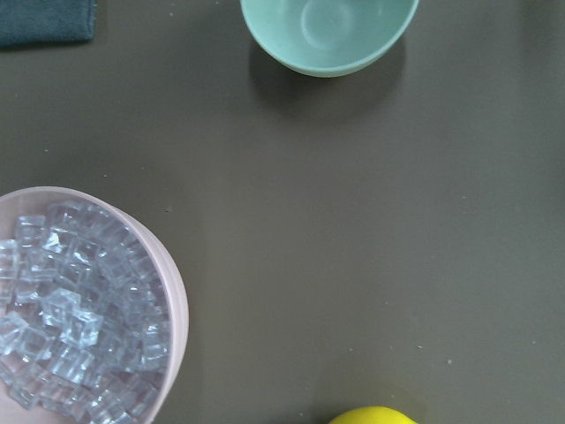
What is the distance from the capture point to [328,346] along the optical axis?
1.137 feet

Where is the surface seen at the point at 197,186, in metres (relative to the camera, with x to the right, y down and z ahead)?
(-0.079, -0.022, 0.375)

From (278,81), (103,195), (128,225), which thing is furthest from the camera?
(103,195)

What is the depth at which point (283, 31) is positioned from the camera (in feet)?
1.132

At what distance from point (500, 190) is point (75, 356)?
36.8cm

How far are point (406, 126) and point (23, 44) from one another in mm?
391

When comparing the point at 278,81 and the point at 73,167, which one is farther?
the point at 73,167

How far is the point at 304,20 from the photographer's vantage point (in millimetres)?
352

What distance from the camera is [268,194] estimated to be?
36.3 cm

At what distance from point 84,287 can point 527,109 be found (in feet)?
1.267

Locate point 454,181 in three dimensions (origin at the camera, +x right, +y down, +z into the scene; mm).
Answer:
(140, -24, 336)

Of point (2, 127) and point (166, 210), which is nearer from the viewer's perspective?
point (166, 210)

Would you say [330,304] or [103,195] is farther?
[103,195]

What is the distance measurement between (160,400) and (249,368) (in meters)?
0.103

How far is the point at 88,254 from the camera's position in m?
0.320

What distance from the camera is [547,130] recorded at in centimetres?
32.5

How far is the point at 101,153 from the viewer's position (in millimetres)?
394

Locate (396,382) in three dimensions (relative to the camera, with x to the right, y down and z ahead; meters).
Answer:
(0.093, 0.141, 0.335)

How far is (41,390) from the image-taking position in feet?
1.095

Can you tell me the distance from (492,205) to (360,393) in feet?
0.618

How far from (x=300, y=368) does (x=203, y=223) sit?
154 millimetres

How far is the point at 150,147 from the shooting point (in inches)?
15.19

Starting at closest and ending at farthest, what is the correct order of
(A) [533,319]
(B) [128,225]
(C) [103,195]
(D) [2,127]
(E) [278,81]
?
(B) [128,225] < (A) [533,319] < (E) [278,81] < (C) [103,195] < (D) [2,127]
